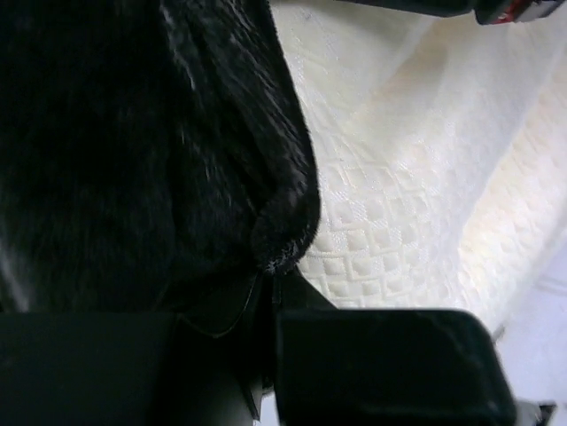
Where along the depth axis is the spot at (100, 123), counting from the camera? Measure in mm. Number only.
146
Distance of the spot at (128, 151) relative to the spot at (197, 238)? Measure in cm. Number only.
4.9
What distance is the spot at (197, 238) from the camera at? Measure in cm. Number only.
14.7
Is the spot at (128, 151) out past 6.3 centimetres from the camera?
Yes
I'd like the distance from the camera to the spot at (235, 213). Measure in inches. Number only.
5.7
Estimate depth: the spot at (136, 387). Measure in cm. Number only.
3.0
